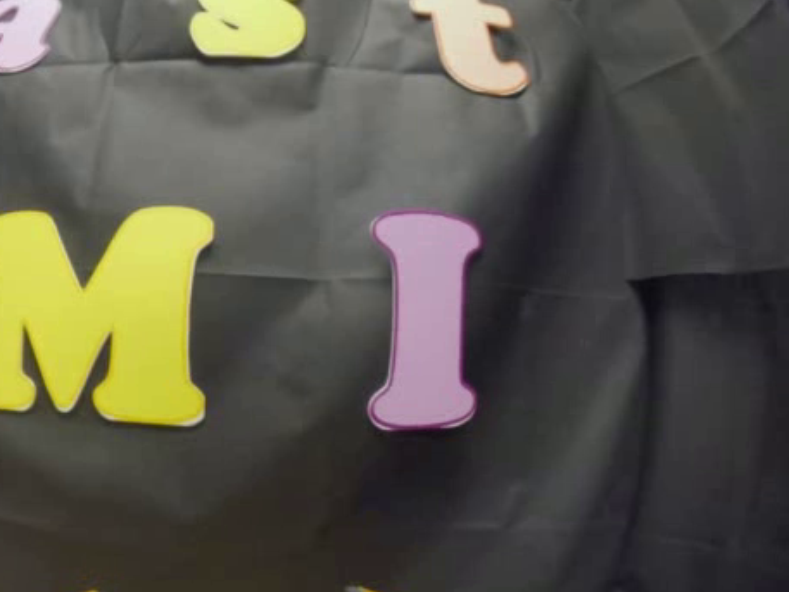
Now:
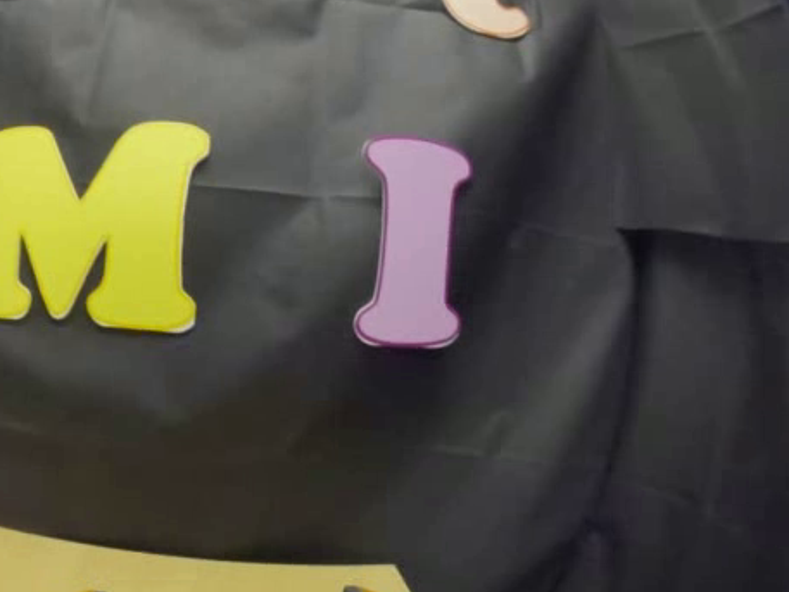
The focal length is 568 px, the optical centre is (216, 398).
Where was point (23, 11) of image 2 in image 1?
[20, 87]
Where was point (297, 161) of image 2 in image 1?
[304, 243]
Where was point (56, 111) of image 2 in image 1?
[56, 194]
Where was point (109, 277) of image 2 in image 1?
[115, 369]
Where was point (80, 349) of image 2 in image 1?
[88, 442]
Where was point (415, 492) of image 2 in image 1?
[436, 573]
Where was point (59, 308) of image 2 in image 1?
[65, 400]
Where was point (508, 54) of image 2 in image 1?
[509, 112]
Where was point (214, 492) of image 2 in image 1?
[231, 582]
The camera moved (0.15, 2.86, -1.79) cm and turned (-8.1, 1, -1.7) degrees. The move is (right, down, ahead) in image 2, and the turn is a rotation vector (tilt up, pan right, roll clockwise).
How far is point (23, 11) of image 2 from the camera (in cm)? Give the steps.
Match in image 1: (20, 87)
Lens distortion: too large to triangulate
Estimated depth ≈ 66.4 cm
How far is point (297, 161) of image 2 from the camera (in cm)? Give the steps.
Match in image 1: (304, 243)
Lens distortion: too large to triangulate
Estimated depth ≈ 69.7 cm
